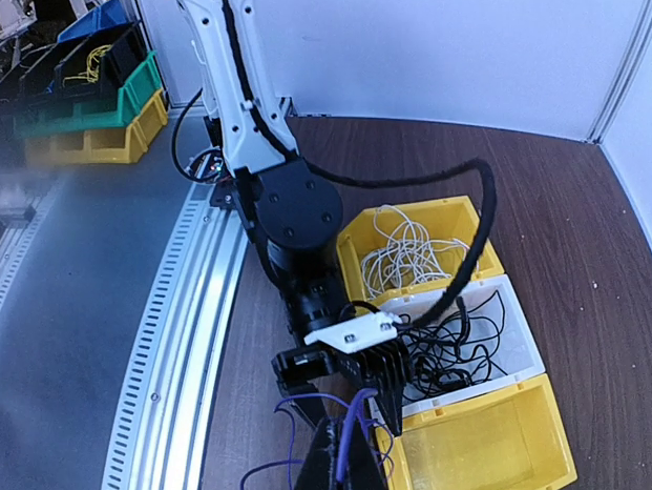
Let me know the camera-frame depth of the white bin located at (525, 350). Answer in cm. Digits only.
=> 32.1
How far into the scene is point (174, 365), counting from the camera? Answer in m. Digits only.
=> 0.401
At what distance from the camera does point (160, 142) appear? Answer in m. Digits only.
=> 0.656
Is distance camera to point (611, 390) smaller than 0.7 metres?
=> Yes.
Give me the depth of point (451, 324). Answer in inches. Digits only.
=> 16.1
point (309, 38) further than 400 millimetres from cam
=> Yes.
